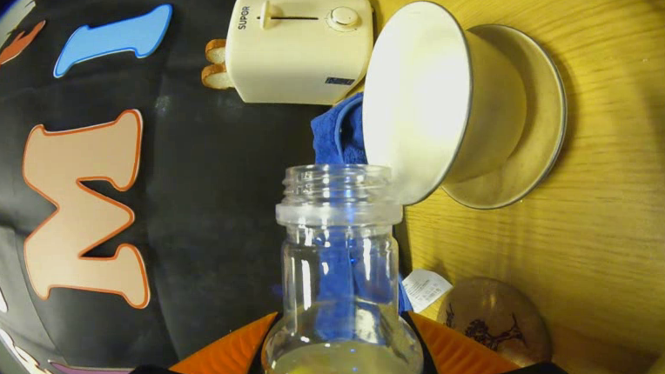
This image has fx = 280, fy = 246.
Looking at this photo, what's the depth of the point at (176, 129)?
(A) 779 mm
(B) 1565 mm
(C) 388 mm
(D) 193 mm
C
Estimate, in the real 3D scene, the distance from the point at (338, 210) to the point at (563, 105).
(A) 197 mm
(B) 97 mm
B
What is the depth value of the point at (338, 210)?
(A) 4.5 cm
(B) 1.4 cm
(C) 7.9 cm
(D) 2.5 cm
C
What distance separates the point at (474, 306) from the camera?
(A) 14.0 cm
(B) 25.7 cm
A
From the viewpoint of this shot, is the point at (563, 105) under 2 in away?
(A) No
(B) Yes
A
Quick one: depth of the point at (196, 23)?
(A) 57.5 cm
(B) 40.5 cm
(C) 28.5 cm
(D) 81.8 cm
B
